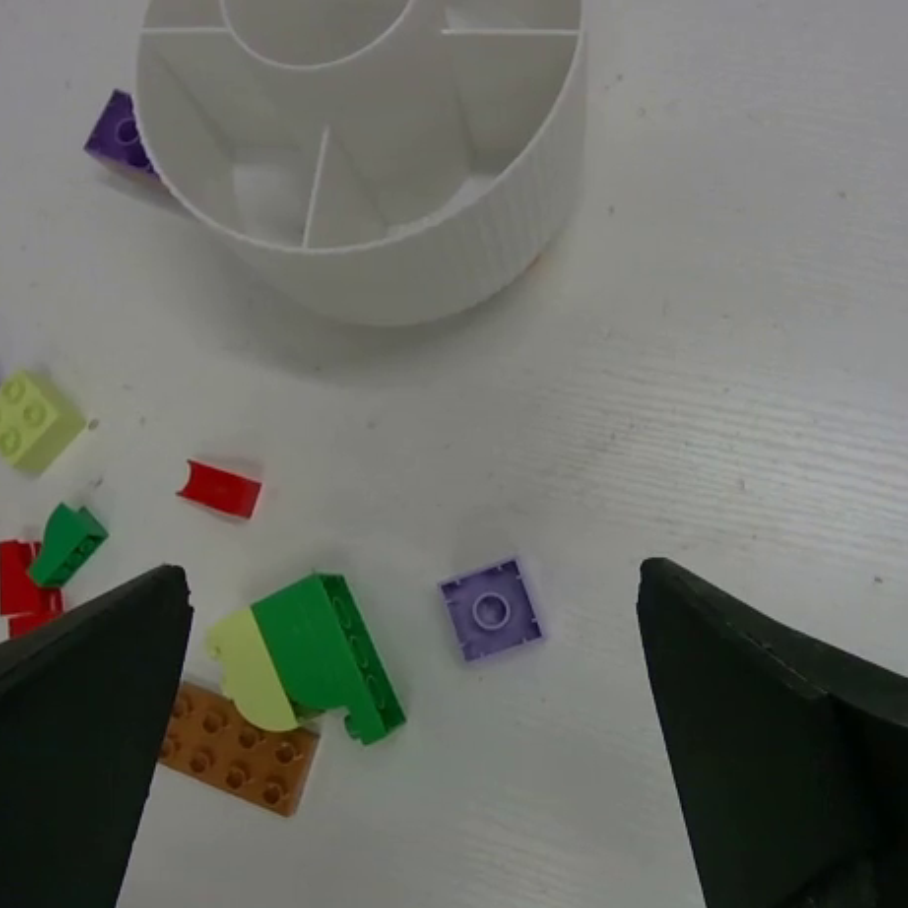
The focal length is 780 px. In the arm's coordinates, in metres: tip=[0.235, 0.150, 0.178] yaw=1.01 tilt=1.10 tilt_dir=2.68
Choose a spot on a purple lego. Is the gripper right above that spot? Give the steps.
Purple lego: pixel (495, 619)
Spot straight below the gripper: (501, 610)
Gap right in the picture ≈ -0.002 m
Gap up in the picture ≈ -0.002 m
Picture right, in the arm's axes = (cos(yaw), sin(yaw)) = (cos(1.01), sin(1.01)) = (0.532, 0.847)
Picture up, in the arm's axes = (-sin(yaw), cos(yaw)) = (-0.847, 0.532)
Move = gap right × picture right + gap up × picture up = -0.002 × (0.532, 0.847) + (-0.002) × (-0.847, 0.532) = (0.001, -0.003) m
Target = tip + move = (0.235, 0.150) + (0.001, -0.003) = (0.236, 0.147) m
Length of the move = √(0.001² + (-0.003)²) = 0.003 m
Lined up (within 0.02 m)? 0.003 < 0.02, so yes
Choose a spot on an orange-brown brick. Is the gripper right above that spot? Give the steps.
Orange-brown brick: pixel (213, 747)
Spot straight below the gripper: (501, 610)
Gap right in the picture ≈ -0.116 m
Gap up in the picture ≈ -0.050 m
Picture right, in the arm's axes = (cos(yaw), sin(yaw)) = (cos(1.01), sin(1.01)) = (0.532, 0.847)
Picture up, in the arm's axes = (-sin(yaw), cos(yaw)) = (-0.847, 0.532)
Move = gap right × picture right + gap up × picture up = -0.116 × (0.532, 0.847) + (-0.050) × (-0.847, 0.532) = (-0.019, -0.125) m
Target = tip + move = (0.235, 0.150) + (-0.019, -0.125) = (0.216, 0.025) m
Length of the move = √((-0.019)² + (-0.125)²) = 0.126 m
Lined up (within 0.02 m)? 0.126 ≥ 0.02, so no
